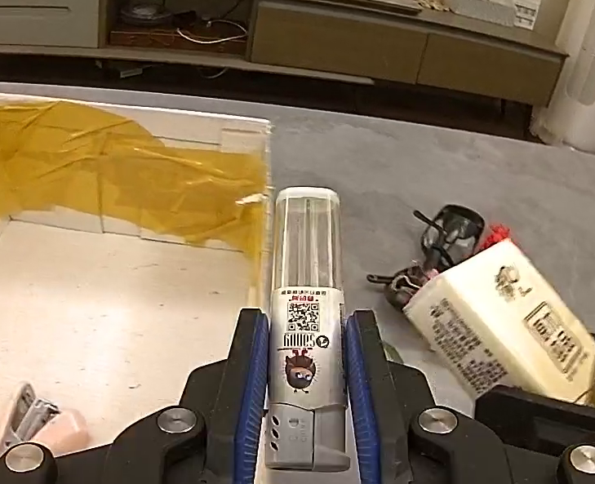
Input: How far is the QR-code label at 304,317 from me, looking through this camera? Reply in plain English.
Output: I'd say 12.4 centimetres.
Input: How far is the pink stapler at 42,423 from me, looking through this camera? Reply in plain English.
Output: I'd say 24.3 centimetres.
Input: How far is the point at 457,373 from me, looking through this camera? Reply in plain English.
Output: I'd say 14.6 centimetres.
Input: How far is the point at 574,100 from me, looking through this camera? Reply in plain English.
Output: I'd say 169.5 centimetres.
